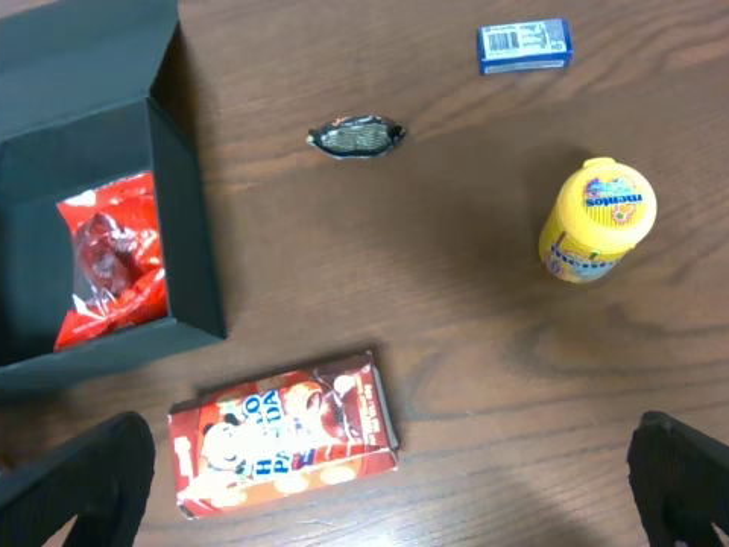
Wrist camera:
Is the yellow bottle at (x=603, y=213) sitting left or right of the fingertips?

The yellow bottle at (x=603, y=213)? right.

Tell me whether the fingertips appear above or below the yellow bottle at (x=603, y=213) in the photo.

In the photo, the fingertips are below the yellow bottle at (x=603, y=213).

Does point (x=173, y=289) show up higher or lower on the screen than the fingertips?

Point (x=173, y=289) is higher in the image.

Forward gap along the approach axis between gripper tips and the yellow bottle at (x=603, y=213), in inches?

Approx. 8.2 in.

